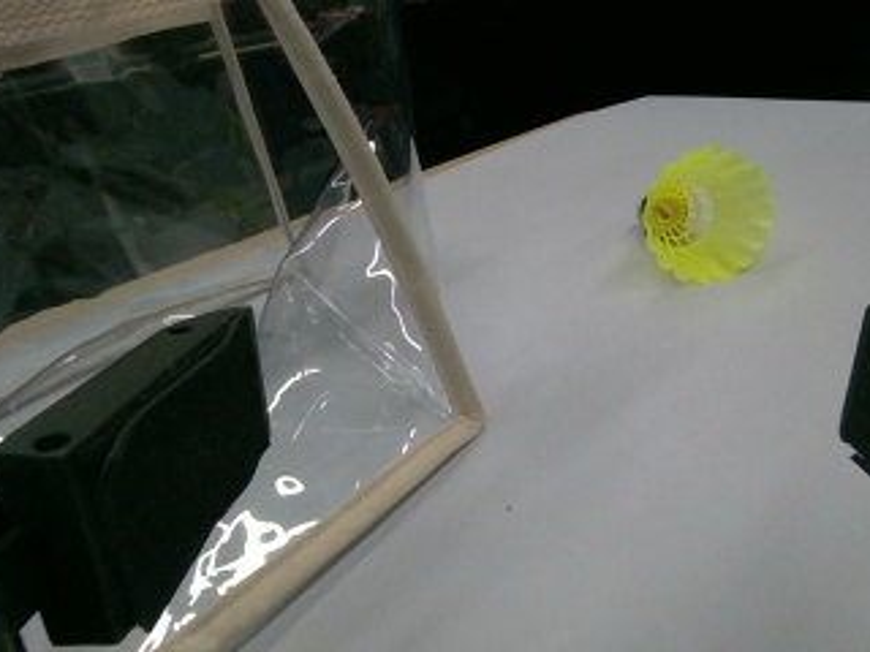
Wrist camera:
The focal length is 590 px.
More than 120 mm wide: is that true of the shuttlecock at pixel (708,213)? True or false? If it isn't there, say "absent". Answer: false
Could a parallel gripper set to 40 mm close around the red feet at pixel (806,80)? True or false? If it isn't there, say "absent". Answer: absent
